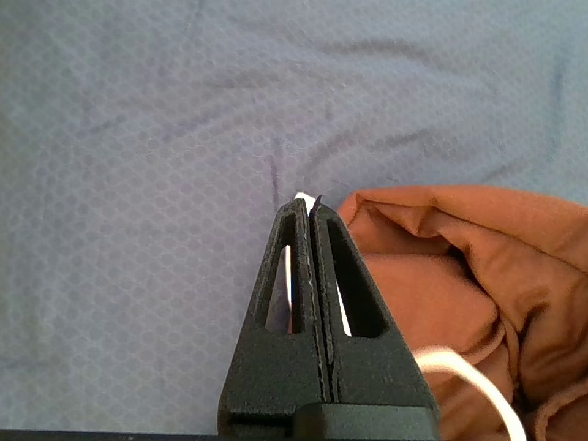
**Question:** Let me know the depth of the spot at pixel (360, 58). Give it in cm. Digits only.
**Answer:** 23.7

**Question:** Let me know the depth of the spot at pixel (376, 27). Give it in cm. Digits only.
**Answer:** 24.3

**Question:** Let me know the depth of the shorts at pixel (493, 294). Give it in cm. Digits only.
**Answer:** 21.7

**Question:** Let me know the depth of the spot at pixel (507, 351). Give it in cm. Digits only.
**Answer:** 22.7

